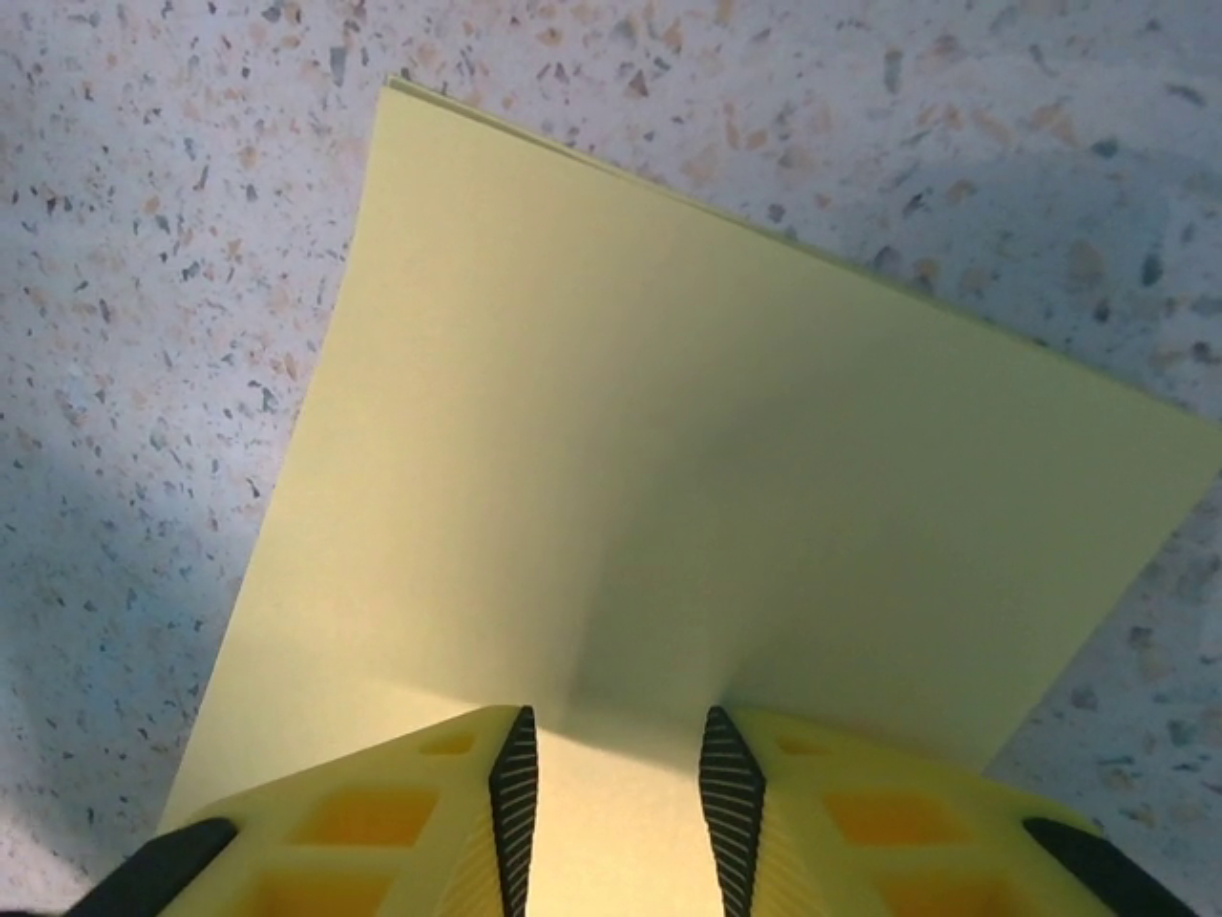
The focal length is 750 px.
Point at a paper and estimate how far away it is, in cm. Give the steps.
Pixel: (634, 463)
Opposite edges: (288, 453), (1049, 683)
Apparent size = sqrt((1049 - 288)^2 + (683 - 453)^2) = 795 px
Physical size: about 10.2 cm
Distance from the camera = focal length * physical size / apparent size = 750 * 10.2 / 795 = 9.6 cm
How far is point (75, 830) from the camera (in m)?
0.165
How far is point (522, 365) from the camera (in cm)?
9.1
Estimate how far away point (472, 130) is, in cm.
8.7
